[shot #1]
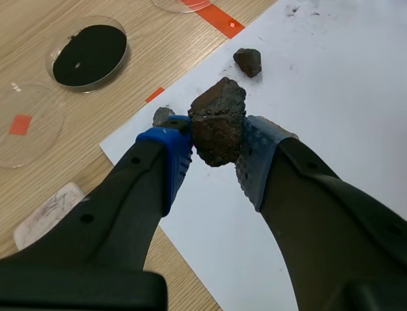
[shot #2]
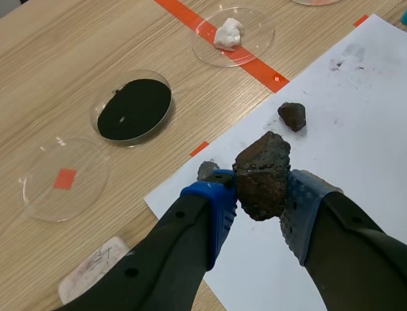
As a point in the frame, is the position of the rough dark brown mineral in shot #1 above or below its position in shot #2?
Above.
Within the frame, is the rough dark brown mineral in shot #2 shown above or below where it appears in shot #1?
Below.
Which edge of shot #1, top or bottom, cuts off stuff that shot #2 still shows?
Top.
